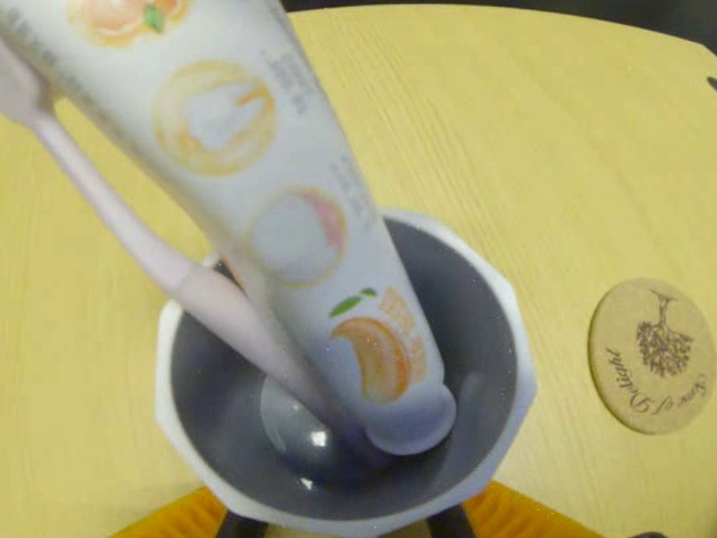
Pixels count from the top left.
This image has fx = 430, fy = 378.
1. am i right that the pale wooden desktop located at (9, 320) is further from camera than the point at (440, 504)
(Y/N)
Y
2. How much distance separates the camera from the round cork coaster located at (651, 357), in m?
about 0.189 meters
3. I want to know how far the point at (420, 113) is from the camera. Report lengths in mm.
about 263 millimeters
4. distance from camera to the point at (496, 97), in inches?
about 10.9 inches
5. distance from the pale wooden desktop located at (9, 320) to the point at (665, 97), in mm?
about 571 millimeters
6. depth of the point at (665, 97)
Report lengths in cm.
about 30.7 centimeters
